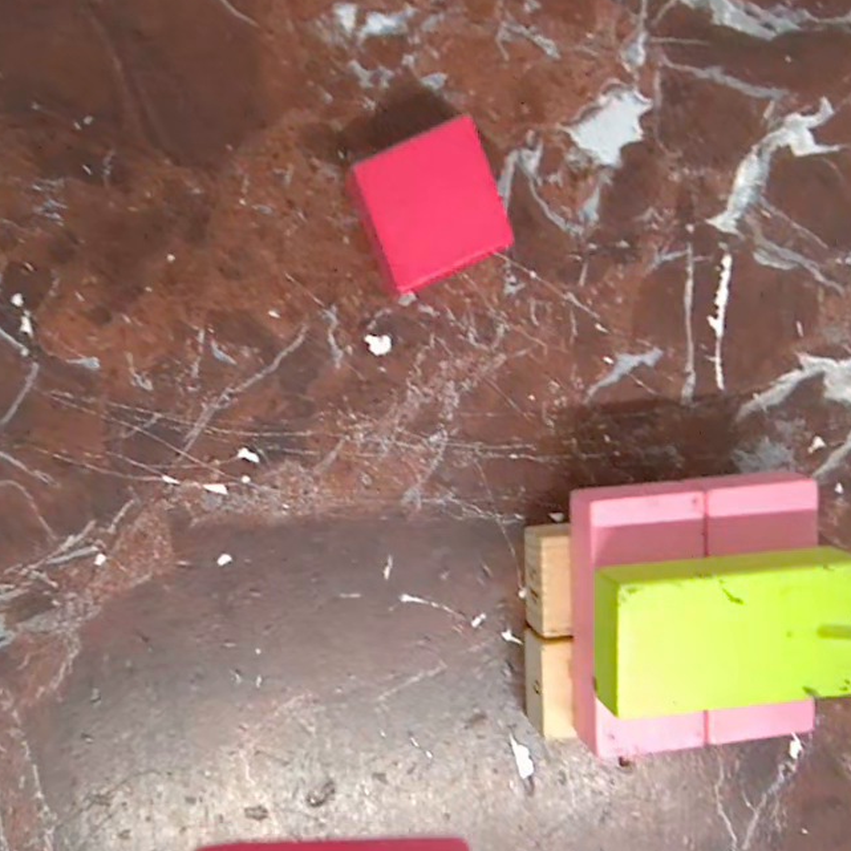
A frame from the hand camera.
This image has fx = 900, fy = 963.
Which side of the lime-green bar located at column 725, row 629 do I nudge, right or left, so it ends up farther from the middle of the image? left
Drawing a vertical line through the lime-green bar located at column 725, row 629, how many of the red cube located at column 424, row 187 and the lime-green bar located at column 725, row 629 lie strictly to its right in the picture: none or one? none
